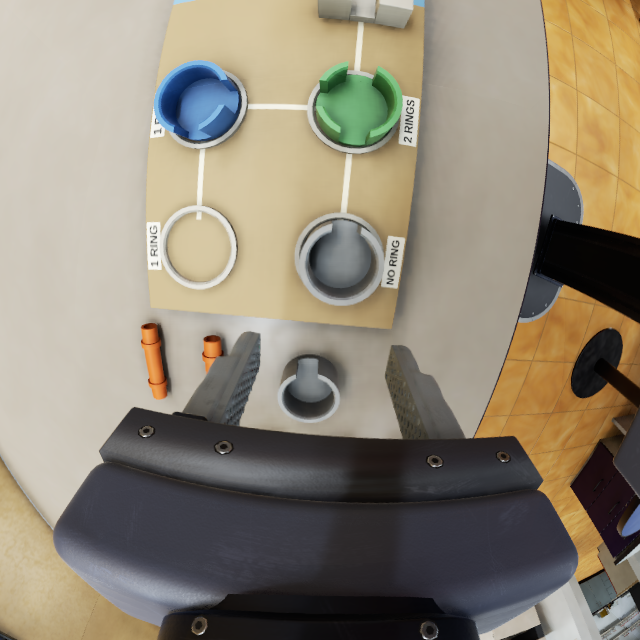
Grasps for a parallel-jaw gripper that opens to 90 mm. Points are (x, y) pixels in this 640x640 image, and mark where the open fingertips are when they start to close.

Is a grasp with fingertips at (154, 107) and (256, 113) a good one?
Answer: Yes

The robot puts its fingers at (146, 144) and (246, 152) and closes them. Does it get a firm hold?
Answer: No

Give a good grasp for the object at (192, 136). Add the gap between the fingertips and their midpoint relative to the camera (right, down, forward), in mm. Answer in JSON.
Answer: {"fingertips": [[173, 149], [241, 67]], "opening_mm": 72, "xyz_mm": [-75, -140, 163]}

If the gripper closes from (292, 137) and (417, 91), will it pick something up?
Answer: Yes

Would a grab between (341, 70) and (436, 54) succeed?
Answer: No

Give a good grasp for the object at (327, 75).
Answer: [[299, 98], [408, 130]]

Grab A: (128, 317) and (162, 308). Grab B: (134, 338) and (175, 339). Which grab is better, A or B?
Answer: B

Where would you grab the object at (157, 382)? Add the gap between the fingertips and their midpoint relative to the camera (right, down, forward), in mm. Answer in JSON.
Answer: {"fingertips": [[142, 358], [174, 361]], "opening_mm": 36, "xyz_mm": [-152, 38, 264]}

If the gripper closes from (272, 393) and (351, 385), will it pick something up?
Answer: Yes

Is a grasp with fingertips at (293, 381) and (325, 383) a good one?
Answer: No

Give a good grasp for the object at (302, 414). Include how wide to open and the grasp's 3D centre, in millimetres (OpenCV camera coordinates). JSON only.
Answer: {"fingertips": [[268, 378], [350, 385]], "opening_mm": 71, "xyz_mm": [-9, 54, 265]}

